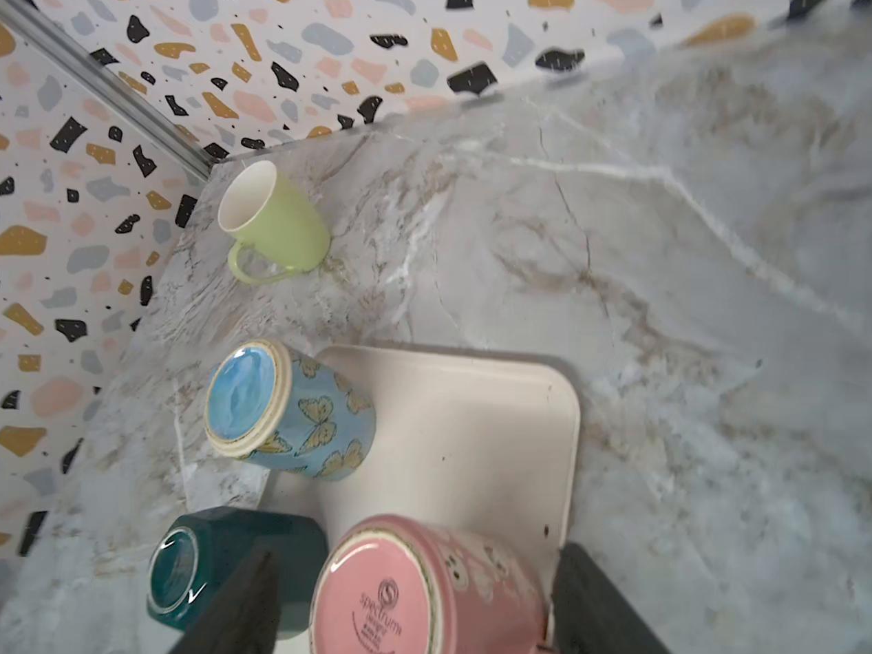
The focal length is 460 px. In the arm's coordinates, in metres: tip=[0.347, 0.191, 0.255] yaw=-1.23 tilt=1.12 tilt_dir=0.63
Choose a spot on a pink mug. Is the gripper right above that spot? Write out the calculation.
Pink mug: at (429, 606)
Spot straight below the gripper: (621, 602)
Offset right in the image ≈ -0.061 m
Offset up in the image ≈ -0.002 m
Image right, in the arm's axes = (cos(yaw), sin(yaw)) = (cos(-1.23), sin(-1.23)) = (0.334, -0.942)
Image up, in the arm's axes = (-sin(yaw), cos(yaw)) = (0.942, 0.334)
Move = offset right · image right + offset up · image up = -0.061 · (0.334, -0.942) + (-0.002) · (0.942, 0.334) = (-0.022, 0.057) m
Target = tip + move = (0.347, 0.191) + (-0.022, 0.057) = (0.325, 0.248) m
Length of the move = √((-0.022)² + 0.057²) = 0.061 m
Lined up (within 0.02 m)? 0.061 ≥ 0.02, so no
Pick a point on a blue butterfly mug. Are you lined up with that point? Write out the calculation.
Blue butterfly mug: at (291, 419)
Spot straight below the gripper: (621, 602)
Offset right in the image ≈ -0.174 m
Offset up in the image ≈ 0.103 m
Image right, in the arm's axes = (cos(yaw), sin(yaw)) = (cos(-1.23), sin(-1.23)) = (0.334, -0.942)
Image up, in the arm's axes = (-sin(yaw), cos(yaw)) = (0.942, 0.334)
Move = offset right · image right + offset up · image up = -0.174 · (0.334, -0.942) + 0.103 · (0.942, 0.334) = (0.039, 0.198) m
Target = tip + move = (0.347, 0.191) + (0.039, 0.198) = (0.386, 0.389) m
Length of the move = √(0.039² + 0.198²) = 0.202 m
Lined up (within 0.02 m)? 0.202 ≥ 0.02, so no
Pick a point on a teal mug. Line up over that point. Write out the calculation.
Teal mug: at (208, 542)
Spot straight below the gripper: (621, 602)
Offset right in the image ≈ -0.224 m
Offset up in the image ≈ 0.034 m
Image right, in the arm's axes = (cos(yaw), sin(yaw)) = (cos(-1.23), sin(-1.23)) = (0.334, -0.942)
Image up, in the arm's axes = (-sin(yaw), cos(yaw)) = (0.942, 0.334)
Move = offset right · image right + offset up · image up = -0.224 · (0.334, -0.942) + 0.034 · (0.942, 0.334) = (-0.043, 0.222) m
Target = tip + move = (0.347, 0.191) + (-0.043, 0.222) = (0.304, 0.413) m
Length of the move = √((-0.043)² + 0.222²) = 0.226 m
Lined up before moving (within 0.02 m)? 0.226 ≥ 0.02, so no
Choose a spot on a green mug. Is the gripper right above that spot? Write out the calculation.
Green mug: at (268, 215)
Spot straight below the gripper: (621, 602)
Offset right in the image ≈ -0.241 m
Offset up in the image ≈ 0.311 m
Image right, in the arm's axes = (cos(yaw), sin(yaw)) = (cos(-1.23), sin(-1.23)) = (0.334, -0.942)
Image up, in the arm's axes = (-sin(yaw), cos(yaw)) = (0.942, 0.334)
Move = offset right · image right + offset up · image up = -0.241 · (0.334, -0.942) + 0.311 · (0.942, 0.334) = (0.212, 0.331) m
Target = tip + move = (0.347, 0.191) + (0.212, 0.331) = (0.559, 0.522) m
Length of the move = √(0.212² + 0.331²) = 0.393 m
Lined up (within 0.02 m)? 0.393 ≥ 0.02, so no
